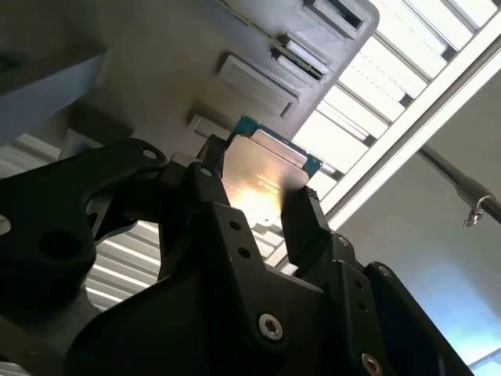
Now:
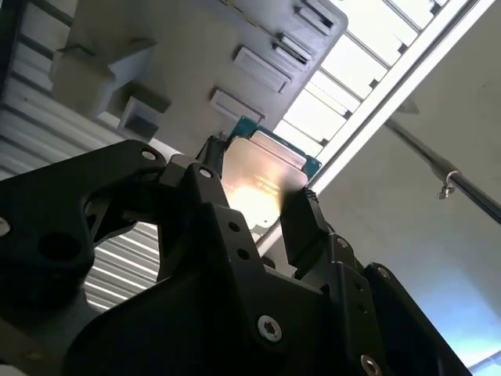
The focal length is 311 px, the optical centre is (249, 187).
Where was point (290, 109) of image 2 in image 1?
[298, 133]
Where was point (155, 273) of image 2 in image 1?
hidden
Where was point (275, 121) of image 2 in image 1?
hidden
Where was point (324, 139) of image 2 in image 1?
[338, 171]
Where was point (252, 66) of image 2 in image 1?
[243, 81]
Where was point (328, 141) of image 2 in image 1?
[343, 174]
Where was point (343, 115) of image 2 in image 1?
[364, 141]
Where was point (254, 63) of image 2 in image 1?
[247, 78]
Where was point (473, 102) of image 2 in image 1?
[479, 99]
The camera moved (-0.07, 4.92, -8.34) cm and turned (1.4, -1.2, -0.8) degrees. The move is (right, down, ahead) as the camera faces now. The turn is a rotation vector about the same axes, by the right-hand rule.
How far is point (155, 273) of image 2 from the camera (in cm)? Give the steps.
Same point in image 1: hidden, so can't triangulate
Estimated depth ≈ 46.6 cm
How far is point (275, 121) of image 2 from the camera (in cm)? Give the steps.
Same point in image 1: hidden, so can't triangulate
Estimated depth ≈ 33.4 cm
